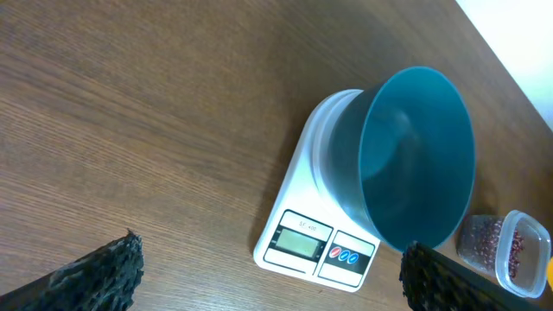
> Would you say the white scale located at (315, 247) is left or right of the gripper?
Right.
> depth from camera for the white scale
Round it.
About 0.30 m.
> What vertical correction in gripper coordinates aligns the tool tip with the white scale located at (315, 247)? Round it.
0.15 m down.
